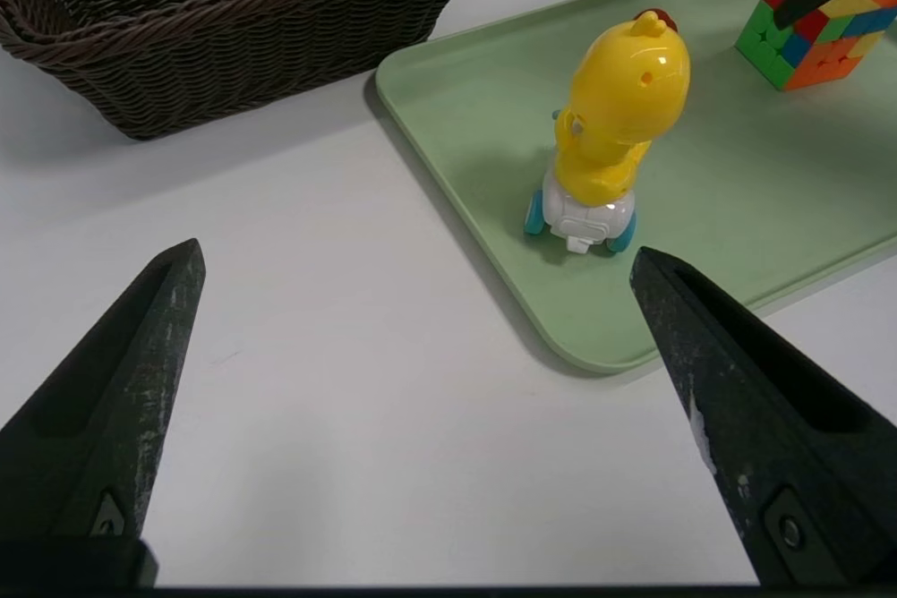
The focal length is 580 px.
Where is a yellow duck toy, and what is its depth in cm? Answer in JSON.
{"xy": [633, 75], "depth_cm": 24.2}
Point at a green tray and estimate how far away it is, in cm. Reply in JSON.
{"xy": [791, 178], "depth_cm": 35.1}
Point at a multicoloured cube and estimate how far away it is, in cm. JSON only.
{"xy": [804, 55], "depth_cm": 37.0}
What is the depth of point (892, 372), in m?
0.28
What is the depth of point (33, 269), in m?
0.33
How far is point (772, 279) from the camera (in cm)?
31.3
